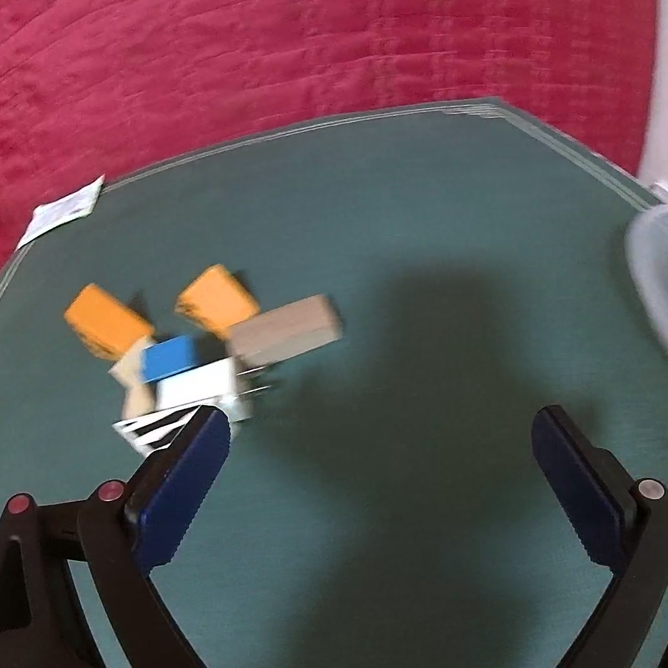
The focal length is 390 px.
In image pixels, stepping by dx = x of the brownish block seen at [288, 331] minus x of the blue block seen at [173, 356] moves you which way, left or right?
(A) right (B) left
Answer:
A
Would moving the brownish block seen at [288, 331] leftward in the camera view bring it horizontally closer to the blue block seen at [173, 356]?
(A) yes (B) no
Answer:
A
